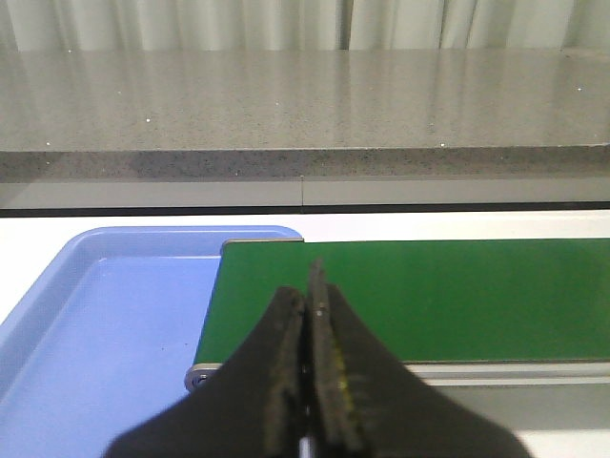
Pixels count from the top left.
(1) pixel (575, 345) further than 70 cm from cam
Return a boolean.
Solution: False
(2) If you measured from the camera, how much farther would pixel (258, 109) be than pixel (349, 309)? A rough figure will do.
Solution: By about 62 cm.
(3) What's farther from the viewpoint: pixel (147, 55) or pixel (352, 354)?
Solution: Probably pixel (147, 55).
